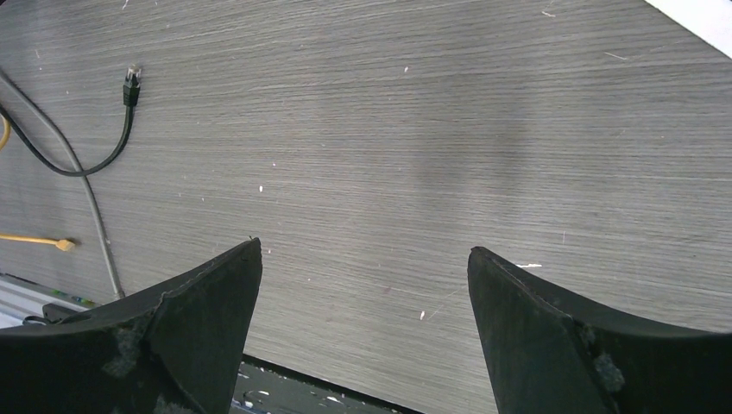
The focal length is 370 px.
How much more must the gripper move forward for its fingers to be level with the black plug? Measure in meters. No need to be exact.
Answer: About 0.26 meters.
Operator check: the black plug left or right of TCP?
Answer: Left.
